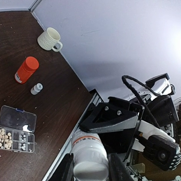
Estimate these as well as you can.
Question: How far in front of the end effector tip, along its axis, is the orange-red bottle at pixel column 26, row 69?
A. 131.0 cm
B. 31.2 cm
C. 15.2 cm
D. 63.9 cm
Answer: B

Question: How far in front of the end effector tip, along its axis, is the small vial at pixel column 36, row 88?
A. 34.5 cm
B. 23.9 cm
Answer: A

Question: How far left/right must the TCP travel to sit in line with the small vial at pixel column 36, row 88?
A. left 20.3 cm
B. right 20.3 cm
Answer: A

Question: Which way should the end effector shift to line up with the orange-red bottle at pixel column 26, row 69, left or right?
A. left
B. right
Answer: A

